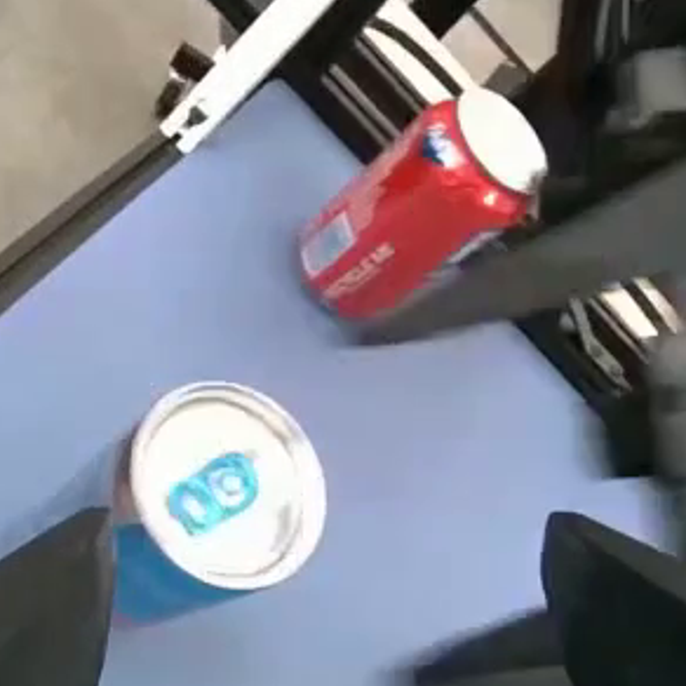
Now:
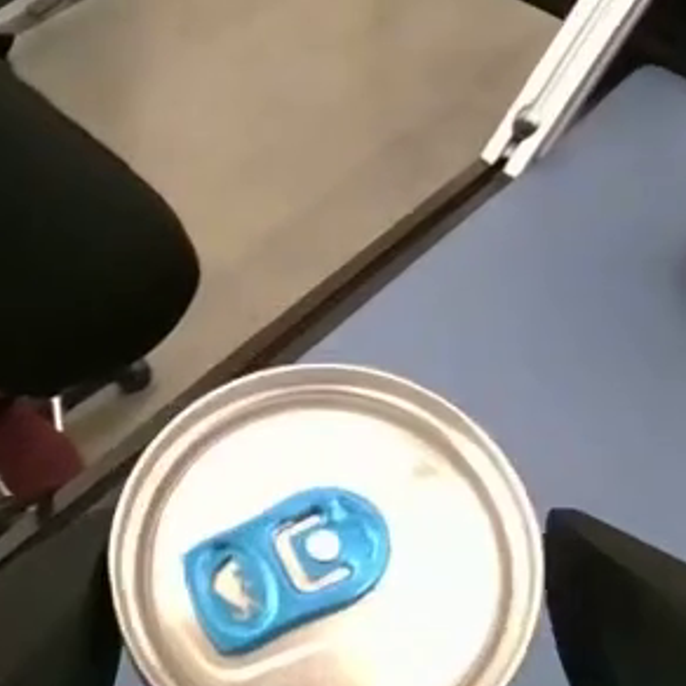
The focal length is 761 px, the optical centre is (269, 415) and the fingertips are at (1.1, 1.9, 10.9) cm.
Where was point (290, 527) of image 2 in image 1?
[217, 471]
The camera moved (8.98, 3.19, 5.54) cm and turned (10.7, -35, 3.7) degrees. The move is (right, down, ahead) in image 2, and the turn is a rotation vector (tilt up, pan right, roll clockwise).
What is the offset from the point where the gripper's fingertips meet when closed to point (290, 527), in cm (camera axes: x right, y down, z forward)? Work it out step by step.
Match in image 1: (217, 471)
Lens distortion: small
Corrected for the turn = (217, 471) rotated by (-10.7, 35, -3.7) degrees = (747, 631)
Disparity in x = 747 - 290 = 457 px
Pixels from centre = 747 - 269 = 478 px
Depth = (focal length · move right - pixels from centre · move ahead) / disparity = (761 · 8.98 - 478 · 5.54) / 457 = (6833.78 - 2648.12) / 457 = 4185.66 / 457 = 9.2 cm
Right of the camera = (x - centre x) · depth / focal length = (290 - 269) · 9.2 / 761 = 0.3 cm
Down from the camera = (y - centre y) · depth / focal length = (527 - 415) · 9.2 / 761 = 1.4 cm
Offset = (right, down, depth) - fingertips = (0.3, 1.4, 9.2) - (1.1, 1.9, 10.9) = (-0.8, -0.5, -1.7) cm
Between the fingers? maybe
